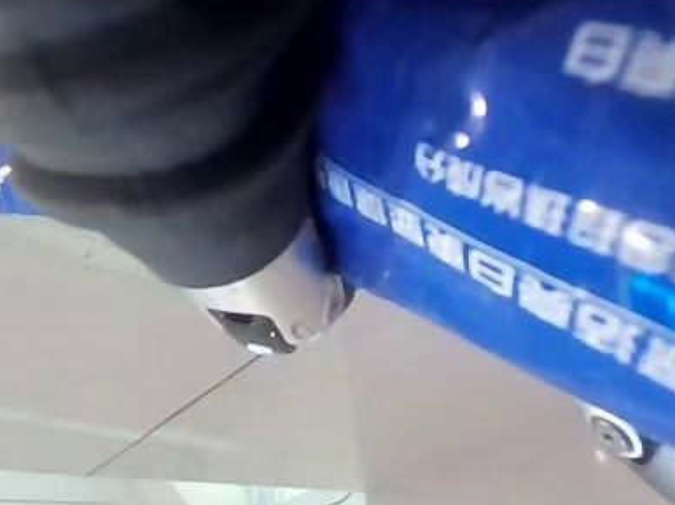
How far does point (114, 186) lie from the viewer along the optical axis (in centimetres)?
7.4

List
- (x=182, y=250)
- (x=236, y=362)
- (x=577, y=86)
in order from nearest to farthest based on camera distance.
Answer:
(x=577, y=86), (x=182, y=250), (x=236, y=362)

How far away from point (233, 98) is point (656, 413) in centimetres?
6.4

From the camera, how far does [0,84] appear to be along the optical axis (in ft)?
0.212

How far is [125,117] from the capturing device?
64 mm

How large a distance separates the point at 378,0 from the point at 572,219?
3.8cm

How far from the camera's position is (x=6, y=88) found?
0.065 m

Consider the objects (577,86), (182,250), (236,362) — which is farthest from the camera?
(236,362)

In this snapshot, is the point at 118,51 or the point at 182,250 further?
the point at 182,250

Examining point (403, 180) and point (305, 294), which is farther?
point (305, 294)

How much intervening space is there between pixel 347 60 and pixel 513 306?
0.129ft

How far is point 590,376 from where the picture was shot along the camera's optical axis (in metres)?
0.066

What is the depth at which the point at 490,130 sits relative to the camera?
61 mm

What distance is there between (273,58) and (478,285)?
3.9 centimetres

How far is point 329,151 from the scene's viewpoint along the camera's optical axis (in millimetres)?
76

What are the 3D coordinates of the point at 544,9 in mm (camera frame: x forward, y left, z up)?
(59, -23, 27)

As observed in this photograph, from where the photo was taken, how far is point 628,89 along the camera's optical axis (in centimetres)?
5.3

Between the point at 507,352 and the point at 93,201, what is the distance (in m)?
0.062

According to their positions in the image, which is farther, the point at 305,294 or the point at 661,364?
the point at 305,294

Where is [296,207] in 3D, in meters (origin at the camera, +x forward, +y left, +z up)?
(0.084, 0.007, 0.007)

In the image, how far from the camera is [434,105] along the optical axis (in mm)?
65

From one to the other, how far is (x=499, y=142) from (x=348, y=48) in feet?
0.082

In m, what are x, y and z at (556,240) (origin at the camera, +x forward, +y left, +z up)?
(0.060, -0.024, 0.001)
